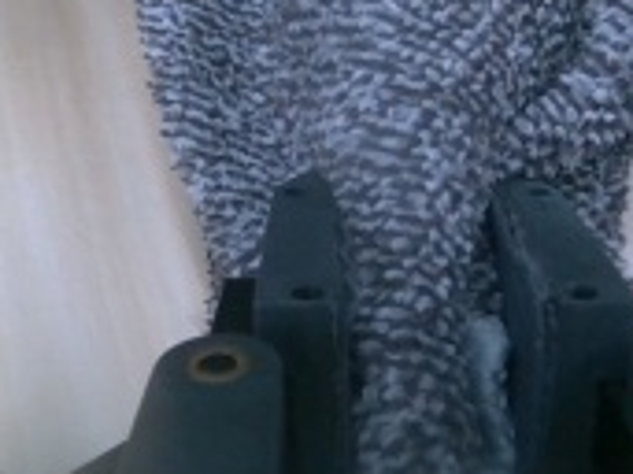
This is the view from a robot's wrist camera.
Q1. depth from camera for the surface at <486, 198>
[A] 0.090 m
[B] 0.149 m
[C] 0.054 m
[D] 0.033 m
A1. A

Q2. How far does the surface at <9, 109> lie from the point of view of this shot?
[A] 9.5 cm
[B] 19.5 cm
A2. B

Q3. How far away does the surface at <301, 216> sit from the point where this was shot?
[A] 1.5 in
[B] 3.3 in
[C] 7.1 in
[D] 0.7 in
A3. B

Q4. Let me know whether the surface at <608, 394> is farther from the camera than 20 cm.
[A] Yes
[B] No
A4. B

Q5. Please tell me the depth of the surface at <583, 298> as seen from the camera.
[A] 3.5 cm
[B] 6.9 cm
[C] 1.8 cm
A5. B

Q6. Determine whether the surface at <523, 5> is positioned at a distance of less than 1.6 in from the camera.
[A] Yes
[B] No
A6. B

